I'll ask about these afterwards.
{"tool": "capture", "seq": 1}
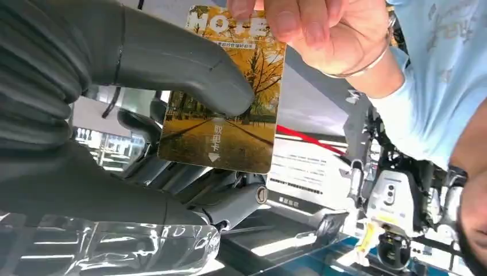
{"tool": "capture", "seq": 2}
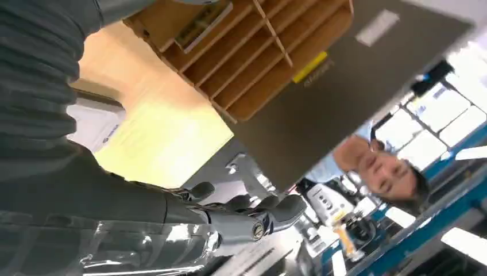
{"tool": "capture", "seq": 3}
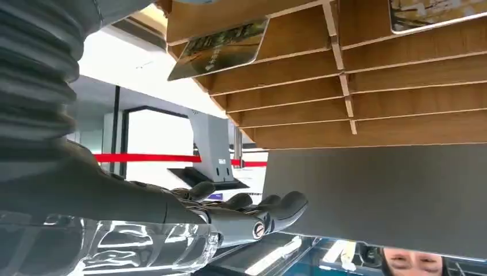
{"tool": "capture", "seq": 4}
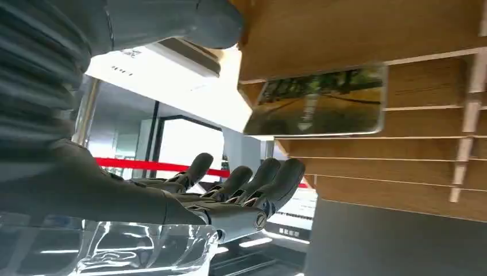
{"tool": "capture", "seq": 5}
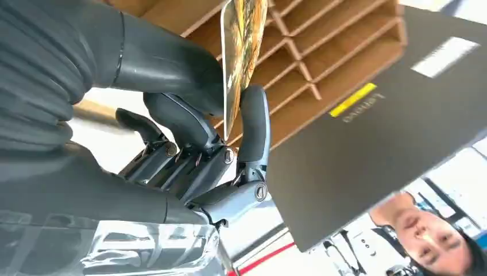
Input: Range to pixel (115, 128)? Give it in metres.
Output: 0.28 m
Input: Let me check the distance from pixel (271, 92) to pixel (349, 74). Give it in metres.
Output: 0.08 m
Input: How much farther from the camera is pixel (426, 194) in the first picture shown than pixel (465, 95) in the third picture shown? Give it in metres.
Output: 1.45 m
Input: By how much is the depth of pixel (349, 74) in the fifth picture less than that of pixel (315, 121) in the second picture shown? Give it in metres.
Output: 0.13 m
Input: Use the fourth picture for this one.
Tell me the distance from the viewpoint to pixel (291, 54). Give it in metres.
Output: 0.12 m
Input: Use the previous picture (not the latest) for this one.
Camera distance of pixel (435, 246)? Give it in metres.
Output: 0.23 m
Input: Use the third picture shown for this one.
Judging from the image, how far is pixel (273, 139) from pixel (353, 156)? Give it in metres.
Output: 0.12 m
